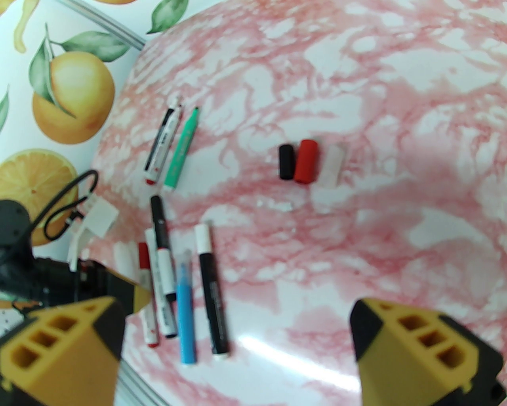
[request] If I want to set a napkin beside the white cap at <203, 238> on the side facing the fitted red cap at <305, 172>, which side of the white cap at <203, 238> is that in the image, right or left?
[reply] right
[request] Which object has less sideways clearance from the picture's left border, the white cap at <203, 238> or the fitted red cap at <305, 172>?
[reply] the white cap
